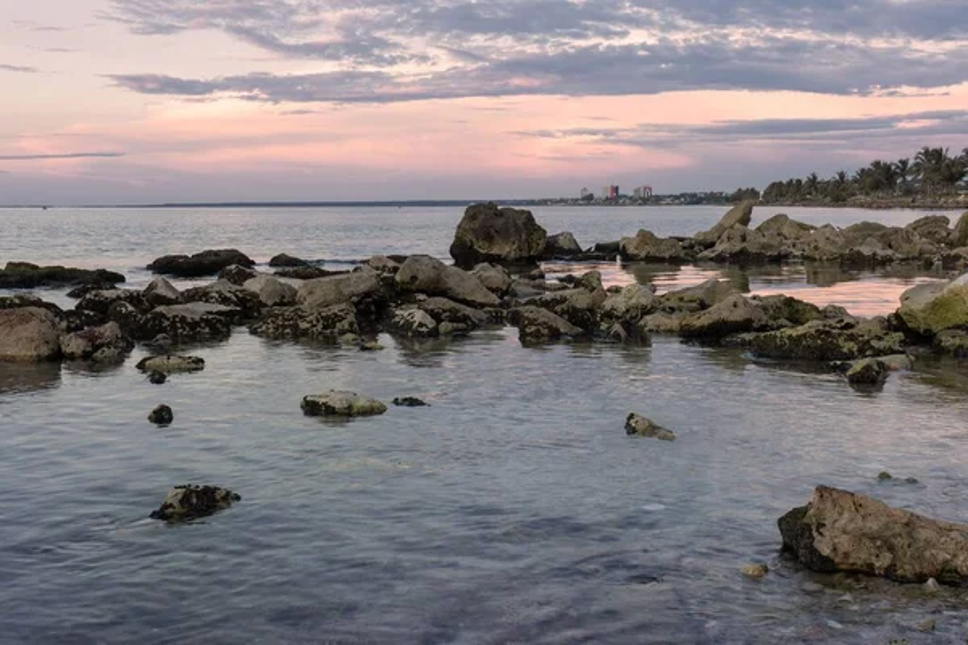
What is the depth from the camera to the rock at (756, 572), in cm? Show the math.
Edges: (740, 570), (769, 570)
Physical size across the line of sight ≈ 28.5 cm
Size in pixels = 769 − 740 = 29 px
Focal length ≈ 970 px
Depth = focal length × physical size ÷ size in pixels = 970 × 28.5 ÷ 29 = 953.3 cm
